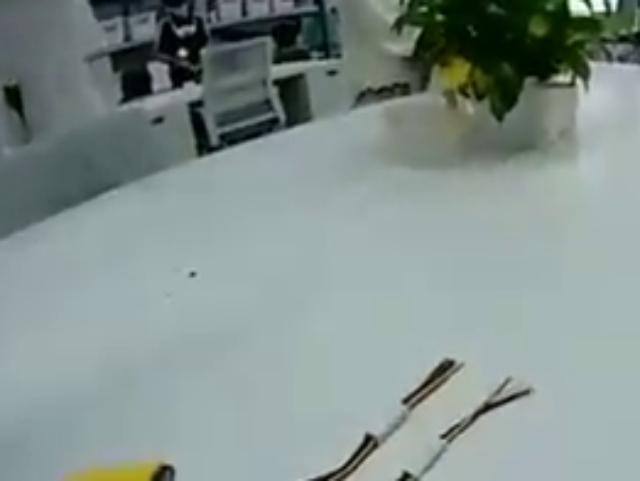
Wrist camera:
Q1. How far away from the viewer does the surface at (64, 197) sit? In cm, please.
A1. Roughly 107.0cm.

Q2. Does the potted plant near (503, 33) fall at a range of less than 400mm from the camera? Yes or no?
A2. No.

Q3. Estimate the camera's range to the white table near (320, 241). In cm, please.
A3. Roughly 64.1cm.

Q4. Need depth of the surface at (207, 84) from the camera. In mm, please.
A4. Roughly 3060mm.

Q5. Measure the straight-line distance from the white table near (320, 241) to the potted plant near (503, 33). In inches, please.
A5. Roughly 17.1in.

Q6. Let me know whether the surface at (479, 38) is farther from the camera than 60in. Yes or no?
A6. No.

